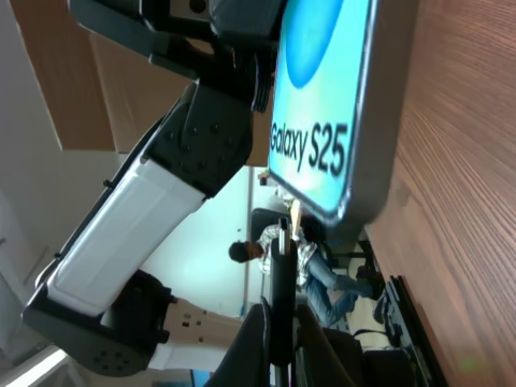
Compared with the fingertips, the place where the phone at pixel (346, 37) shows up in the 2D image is higher.
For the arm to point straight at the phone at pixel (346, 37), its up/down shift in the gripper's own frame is 7 cm up.
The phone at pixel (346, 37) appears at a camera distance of 6 cm.
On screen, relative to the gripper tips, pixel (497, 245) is higher.
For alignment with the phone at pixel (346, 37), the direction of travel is right.
